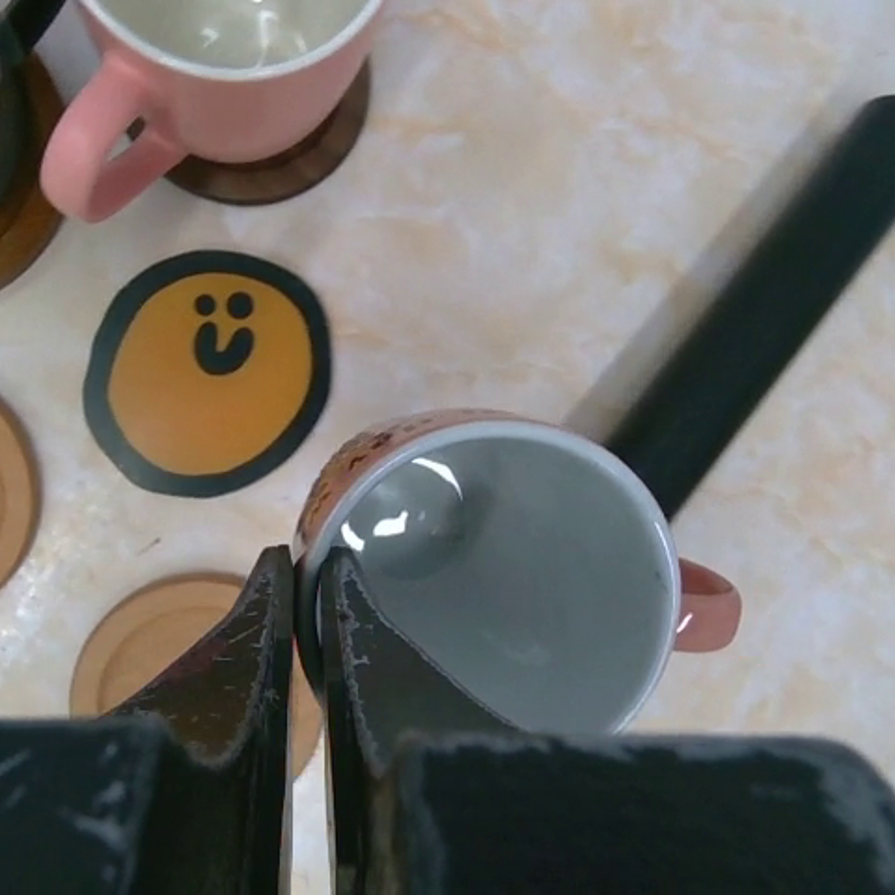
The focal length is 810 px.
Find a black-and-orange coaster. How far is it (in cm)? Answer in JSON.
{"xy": [206, 386], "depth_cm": 28.5}
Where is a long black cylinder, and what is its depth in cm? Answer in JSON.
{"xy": [679, 427], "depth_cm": 27.5}
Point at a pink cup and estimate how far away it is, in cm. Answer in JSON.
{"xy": [261, 94], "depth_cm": 18.8}
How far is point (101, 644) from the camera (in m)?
0.280
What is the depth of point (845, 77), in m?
0.314
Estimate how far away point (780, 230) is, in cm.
29.0
